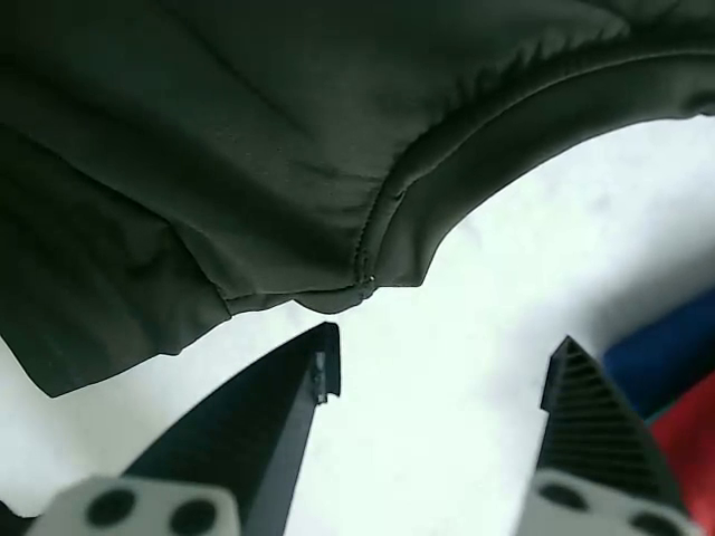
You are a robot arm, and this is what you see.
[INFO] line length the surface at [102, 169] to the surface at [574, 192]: 150 millimeters.
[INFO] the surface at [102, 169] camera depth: 160 millimeters.
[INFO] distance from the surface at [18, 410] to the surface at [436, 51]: 213 millimeters.
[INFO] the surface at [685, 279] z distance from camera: 173 millimeters.
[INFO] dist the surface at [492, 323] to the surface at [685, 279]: 66 millimeters.
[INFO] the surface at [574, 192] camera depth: 161 millimeters.
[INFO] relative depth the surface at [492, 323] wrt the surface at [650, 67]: 42 millimeters.
